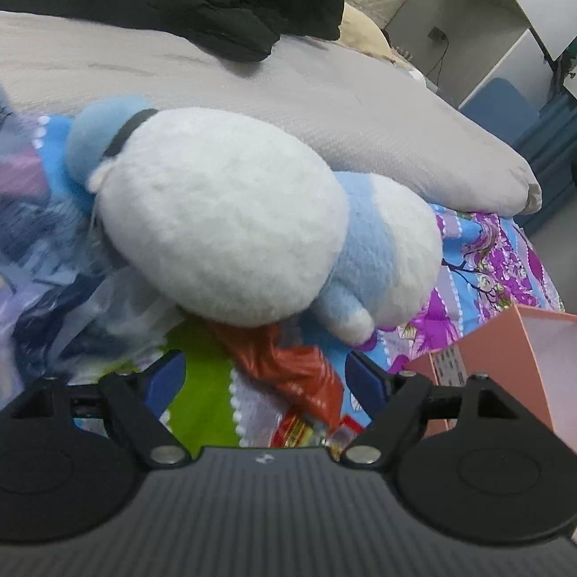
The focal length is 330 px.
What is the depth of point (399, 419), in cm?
7.1
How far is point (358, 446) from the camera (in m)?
0.060
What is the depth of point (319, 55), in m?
0.489
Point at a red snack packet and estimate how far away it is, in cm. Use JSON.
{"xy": [300, 371], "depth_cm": 19.1}
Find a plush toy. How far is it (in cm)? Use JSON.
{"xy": [228, 213], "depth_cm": 13.0}
